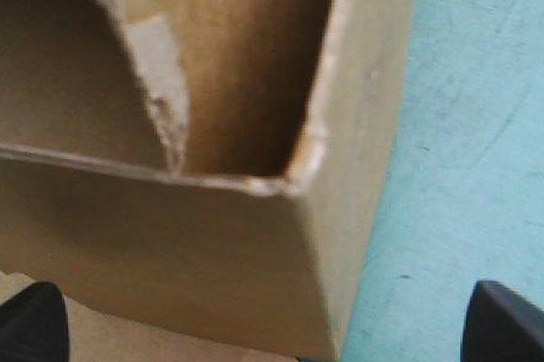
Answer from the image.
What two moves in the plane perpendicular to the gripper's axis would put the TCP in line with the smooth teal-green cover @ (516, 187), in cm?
To center the smooth teal-green cover @ (516, 187) on the tool axis, the gripper moves 10.5 cm to the right and 2.2 cm down.

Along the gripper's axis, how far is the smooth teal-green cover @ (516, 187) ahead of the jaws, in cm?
12.4 cm more.

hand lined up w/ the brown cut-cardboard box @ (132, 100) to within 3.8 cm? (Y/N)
N

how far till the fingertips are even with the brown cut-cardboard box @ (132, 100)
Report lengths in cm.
Around 16.7 cm to go.

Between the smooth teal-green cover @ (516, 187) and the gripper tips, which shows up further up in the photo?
In the photo, the smooth teal-green cover @ (516, 187) appears further up.

